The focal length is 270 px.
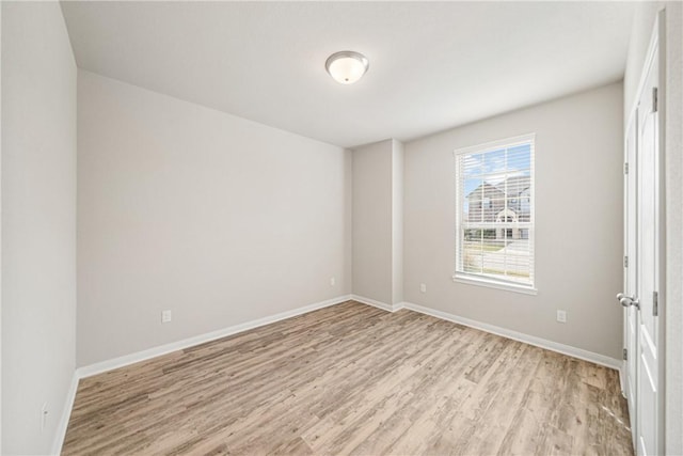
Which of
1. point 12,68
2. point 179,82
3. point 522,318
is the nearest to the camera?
point 12,68

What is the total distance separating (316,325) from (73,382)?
2.38m

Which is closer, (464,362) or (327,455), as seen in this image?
(327,455)

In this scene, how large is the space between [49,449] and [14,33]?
81.8 inches

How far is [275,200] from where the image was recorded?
3857 millimetres

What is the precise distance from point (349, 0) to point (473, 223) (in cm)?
302

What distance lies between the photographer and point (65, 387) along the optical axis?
1949 mm

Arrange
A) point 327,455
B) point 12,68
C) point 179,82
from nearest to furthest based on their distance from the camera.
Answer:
point 12,68, point 327,455, point 179,82

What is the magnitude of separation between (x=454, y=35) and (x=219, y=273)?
3300 millimetres

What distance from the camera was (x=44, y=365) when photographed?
1.44 metres

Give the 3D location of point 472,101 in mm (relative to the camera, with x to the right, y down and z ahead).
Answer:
(1448, -1395, 3000)

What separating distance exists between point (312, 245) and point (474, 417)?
300 cm

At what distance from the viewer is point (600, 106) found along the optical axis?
2.67 m

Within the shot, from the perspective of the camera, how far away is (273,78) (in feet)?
8.32

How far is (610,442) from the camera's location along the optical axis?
172 centimetres

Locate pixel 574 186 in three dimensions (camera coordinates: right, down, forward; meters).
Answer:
(2.44, -0.44, 2.83)

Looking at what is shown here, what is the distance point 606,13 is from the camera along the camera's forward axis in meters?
1.76

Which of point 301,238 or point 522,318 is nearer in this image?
point 522,318

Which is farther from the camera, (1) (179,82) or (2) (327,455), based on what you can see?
(1) (179,82)

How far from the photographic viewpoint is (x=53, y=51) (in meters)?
1.64

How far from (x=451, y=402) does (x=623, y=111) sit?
9.94ft

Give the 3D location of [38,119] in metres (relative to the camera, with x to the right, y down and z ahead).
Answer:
(-1.55, -0.56, 1.39)

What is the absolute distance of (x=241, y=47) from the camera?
82.3 inches
